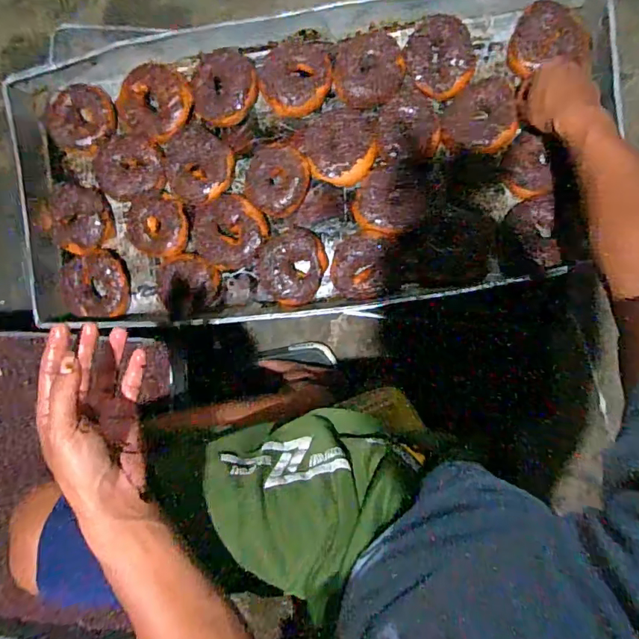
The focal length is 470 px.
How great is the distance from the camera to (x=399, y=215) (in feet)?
2.14

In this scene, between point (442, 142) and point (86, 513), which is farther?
point (442, 142)

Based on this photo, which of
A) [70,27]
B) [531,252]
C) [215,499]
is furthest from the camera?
[70,27]

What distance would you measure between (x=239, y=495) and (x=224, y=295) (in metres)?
0.31

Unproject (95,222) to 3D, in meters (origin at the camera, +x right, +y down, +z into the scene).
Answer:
(-0.336, -0.146, 0.704)

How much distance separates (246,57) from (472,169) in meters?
0.35

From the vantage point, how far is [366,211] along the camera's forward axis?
2.121 feet

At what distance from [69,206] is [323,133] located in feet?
1.29

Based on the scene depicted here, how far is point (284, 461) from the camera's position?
51.4 centimetres

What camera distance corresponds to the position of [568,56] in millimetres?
604

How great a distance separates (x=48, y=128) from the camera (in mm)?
693

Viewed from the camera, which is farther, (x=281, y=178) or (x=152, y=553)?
(x=281, y=178)

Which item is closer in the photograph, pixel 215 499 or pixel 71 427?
pixel 71 427

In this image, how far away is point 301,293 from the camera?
2.155ft

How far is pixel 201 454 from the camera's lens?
0.51 meters

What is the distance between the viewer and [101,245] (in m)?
0.71

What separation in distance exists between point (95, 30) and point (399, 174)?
21.53 inches

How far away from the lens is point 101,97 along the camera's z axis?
0.68 meters

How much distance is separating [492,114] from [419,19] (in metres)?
0.17

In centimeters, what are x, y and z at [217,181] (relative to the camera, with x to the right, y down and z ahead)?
(-14.4, -19.4, 66.4)

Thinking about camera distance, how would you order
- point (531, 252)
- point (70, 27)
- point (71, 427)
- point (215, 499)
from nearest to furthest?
point (71, 427), point (215, 499), point (531, 252), point (70, 27)

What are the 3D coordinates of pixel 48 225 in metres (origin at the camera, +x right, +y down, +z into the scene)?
(-0.410, -0.143, 0.710)

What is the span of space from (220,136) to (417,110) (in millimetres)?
278
